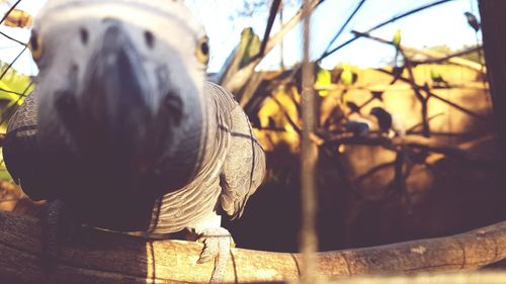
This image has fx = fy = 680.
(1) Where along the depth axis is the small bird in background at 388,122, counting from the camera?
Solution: Close to 215.3 centimeters.
